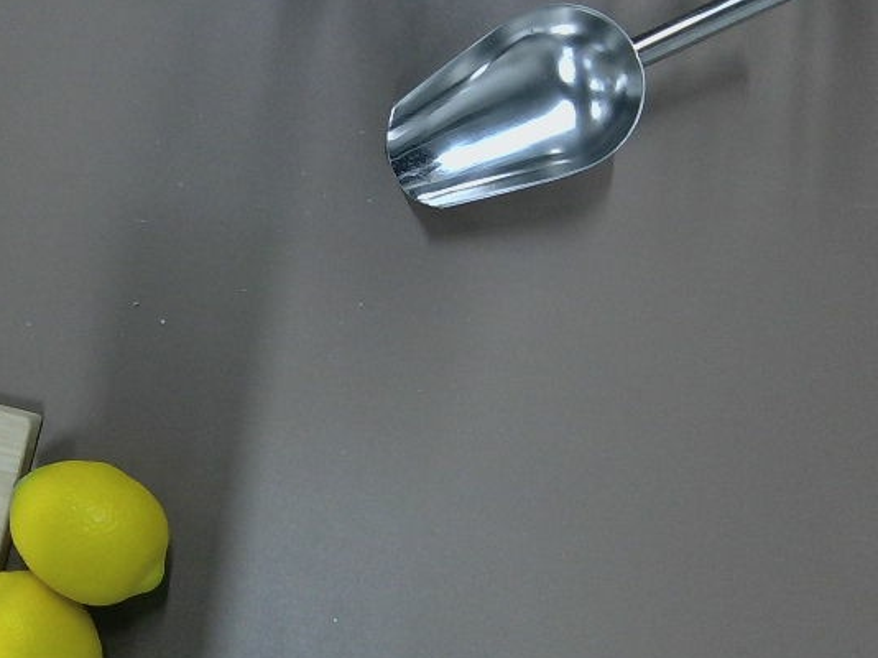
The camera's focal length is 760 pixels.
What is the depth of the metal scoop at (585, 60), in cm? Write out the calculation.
True span ≈ 8.6 cm
Opposite edges: (558, 5), (625, 139)
Apparent span = √((625 − 558)² + (139 − 5)²) = 150 px
Distance from the camera = focal length × true span / apparent span = 760 × 8.6 / 150 = 43.6 cm
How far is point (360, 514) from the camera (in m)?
0.44
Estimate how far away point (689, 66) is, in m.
0.47
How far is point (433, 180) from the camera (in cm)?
44.9
